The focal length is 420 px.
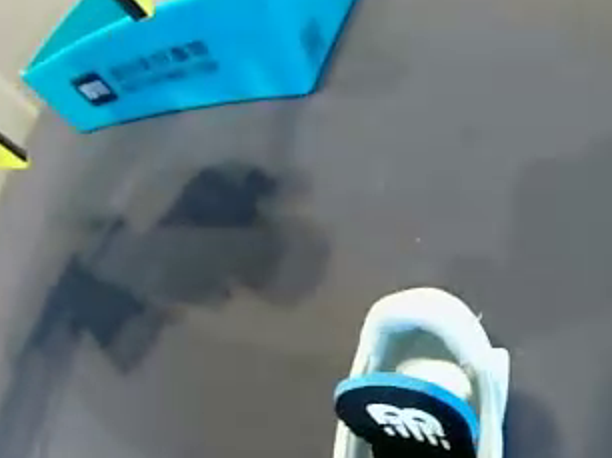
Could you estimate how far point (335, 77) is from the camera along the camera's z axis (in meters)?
0.401

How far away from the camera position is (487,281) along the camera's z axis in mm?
264

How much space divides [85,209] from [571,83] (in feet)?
1.716

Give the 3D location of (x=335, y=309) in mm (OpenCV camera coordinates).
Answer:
(20, 56, 292)

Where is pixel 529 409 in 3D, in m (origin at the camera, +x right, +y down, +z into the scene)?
(0.137, 0.110, 0.218)

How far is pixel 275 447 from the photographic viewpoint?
26.4 centimetres

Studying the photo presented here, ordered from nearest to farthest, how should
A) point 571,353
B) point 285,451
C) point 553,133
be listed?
point 571,353 → point 285,451 → point 553,133

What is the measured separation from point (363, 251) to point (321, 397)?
0.355ft

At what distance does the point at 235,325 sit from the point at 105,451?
17.7 cm

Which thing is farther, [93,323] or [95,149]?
[95,149]

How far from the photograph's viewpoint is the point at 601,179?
0.269 metres

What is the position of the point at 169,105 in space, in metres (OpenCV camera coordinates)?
(-0.161, -0.145, 0.453)

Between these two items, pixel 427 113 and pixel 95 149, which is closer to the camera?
pixel 427 113

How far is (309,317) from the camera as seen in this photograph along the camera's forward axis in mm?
296

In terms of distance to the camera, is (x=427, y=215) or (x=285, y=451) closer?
(x=285, y=451)

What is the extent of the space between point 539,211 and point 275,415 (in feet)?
0.791

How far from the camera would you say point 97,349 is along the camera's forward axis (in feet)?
1.184

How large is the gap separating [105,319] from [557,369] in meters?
0.388

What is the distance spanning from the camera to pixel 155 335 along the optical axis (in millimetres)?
340

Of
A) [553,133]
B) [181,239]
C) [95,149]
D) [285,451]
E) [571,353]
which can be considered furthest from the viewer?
[95,149]

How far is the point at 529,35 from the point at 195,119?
1.161ft

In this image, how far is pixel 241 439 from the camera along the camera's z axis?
0.901 feet

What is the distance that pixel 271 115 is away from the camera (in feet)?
1.323
